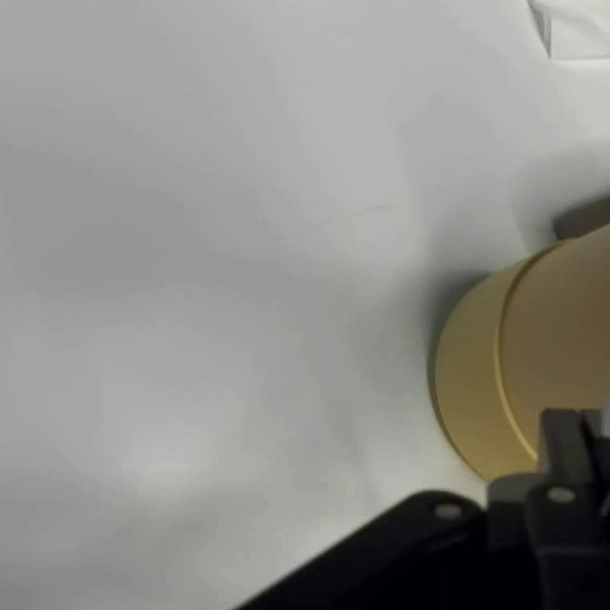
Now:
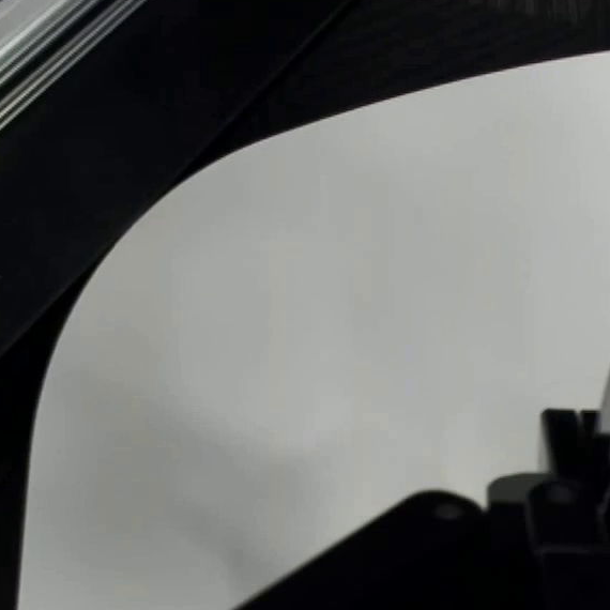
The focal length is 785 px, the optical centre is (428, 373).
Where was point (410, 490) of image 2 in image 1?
[169, 399]
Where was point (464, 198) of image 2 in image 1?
[125, 27]
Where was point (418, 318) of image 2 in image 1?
[112, 191]
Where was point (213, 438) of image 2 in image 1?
out of view
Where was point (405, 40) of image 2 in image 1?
out of view
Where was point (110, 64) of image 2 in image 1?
out of view
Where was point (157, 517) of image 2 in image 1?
out of view
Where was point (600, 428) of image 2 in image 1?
on the gripper
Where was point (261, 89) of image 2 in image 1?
out of view
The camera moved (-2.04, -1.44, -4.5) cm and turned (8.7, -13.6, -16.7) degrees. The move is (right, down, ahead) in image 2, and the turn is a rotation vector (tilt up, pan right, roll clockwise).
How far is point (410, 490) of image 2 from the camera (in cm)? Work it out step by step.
Match in image 1: (169, 399)
Lens distortion: small
With the camera's turn undone = (169, 399) rotated by (-8.7, 13.6, 16.7) degrees = (347, 468)
Shift in x = 347 - 410 = -63 px
Pixels from centre = 347 - 428 = -81 px
Depth = (focal length * move right - pixels from centre * move ahead) / shift = (785 * (-2.04) - (-81) * (-4.5)) / (-63) = (-1601.4 - 364.5) / (-63) = -1965.9 / (-63) = 31.2 cm
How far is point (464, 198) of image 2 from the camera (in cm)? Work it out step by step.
Match in image 1: (125, 27)
Lens distortion: small
With the camera's turn undone = (125, 27) rotated by (-8.7, 13.6, 16.7) degrees = (416, 134)
Shift in y = 134 - 198 = -64 px
Pixels from centre = 134 - 373 = -239 px
Depth = (focal length * move down - pixels from centre * move ahead) / shift = (785 * (-1.44) - (-239) * (-4.5)) / (-64) = (-1130.4 - 1075.5) / (-64) = -2205.9 / (-64) = 34.5 cm
